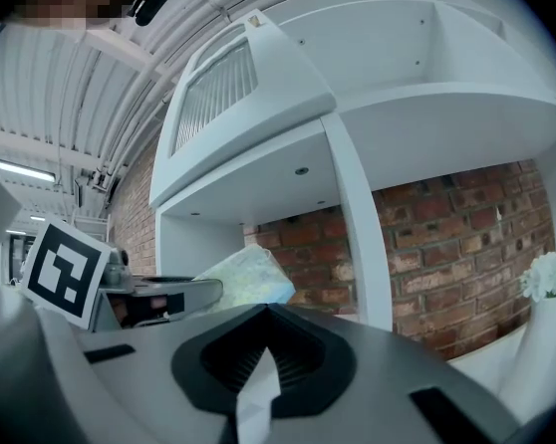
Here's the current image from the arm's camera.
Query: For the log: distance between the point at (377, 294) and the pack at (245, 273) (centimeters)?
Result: Straight line: 15.0 centimeters.
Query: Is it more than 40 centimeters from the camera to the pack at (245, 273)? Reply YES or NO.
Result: NO
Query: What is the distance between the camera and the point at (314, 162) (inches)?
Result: Around 5.7 inches.
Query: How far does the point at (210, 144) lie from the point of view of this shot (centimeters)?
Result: It's 14.2 centimeters away.
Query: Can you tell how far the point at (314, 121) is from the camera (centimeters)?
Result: Roughly 10.9 centimeters.
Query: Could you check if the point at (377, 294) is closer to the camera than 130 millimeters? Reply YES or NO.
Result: YES
